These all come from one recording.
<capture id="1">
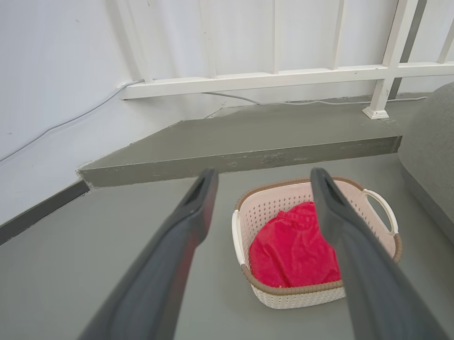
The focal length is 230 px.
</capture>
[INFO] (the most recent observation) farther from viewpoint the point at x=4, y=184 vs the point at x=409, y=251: The point at x=4, y=184
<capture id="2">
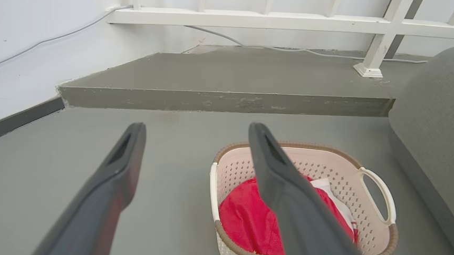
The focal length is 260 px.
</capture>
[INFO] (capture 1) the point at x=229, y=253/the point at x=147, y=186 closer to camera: The point at x=229, y=253
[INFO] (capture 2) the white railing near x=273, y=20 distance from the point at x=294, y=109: 277 mm
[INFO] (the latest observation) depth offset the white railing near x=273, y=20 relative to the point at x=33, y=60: 167 mm
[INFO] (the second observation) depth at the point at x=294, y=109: 839 mm
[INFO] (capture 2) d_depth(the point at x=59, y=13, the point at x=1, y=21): 90 mm
